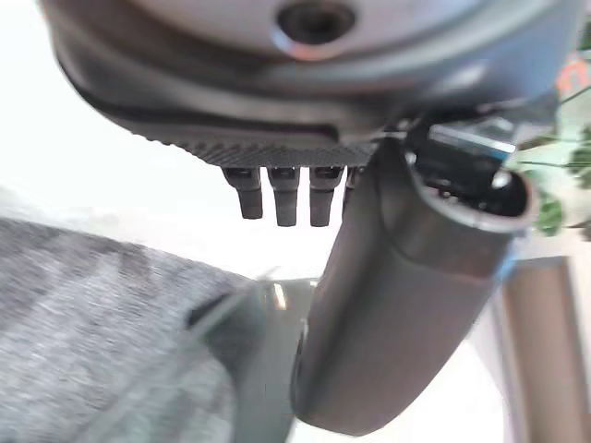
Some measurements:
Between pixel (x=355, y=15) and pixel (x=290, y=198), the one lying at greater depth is pixel (x=290, y=198).
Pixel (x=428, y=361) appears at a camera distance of 6.2 centimeters.
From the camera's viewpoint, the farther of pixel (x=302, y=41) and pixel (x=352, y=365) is pixel (x=352, y=365).
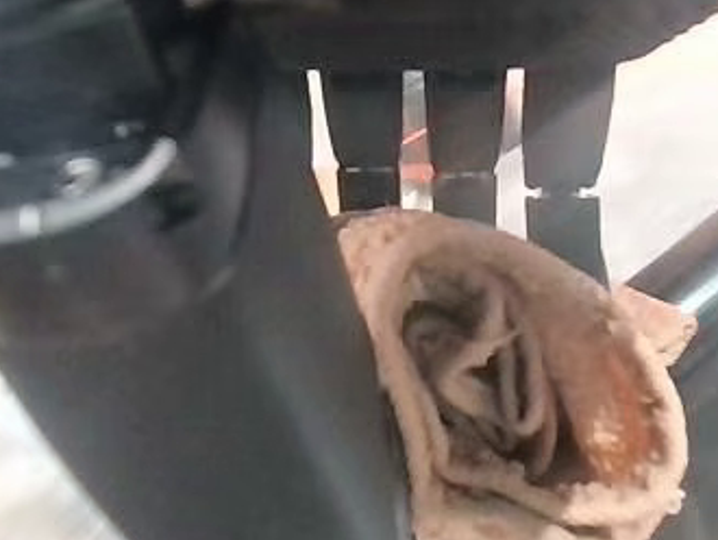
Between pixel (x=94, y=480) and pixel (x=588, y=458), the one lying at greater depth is pixel (x=588, y=458).
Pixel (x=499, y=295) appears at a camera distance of 9.4 centimeters.
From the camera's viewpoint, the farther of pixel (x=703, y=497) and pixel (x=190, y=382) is pixel (x=703, y=497).
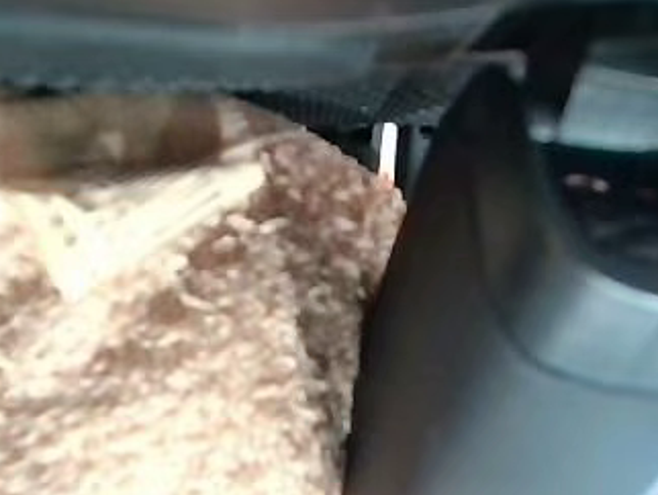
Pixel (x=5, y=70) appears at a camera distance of 6.6 centimeters.
